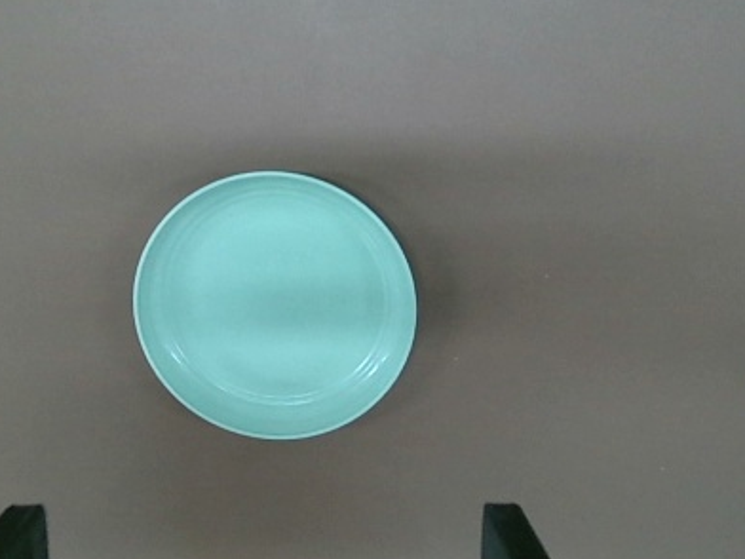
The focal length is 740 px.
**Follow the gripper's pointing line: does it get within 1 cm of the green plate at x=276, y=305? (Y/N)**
N

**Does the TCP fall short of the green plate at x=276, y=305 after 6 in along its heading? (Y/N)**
Y

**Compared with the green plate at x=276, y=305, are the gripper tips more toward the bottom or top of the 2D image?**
bottom

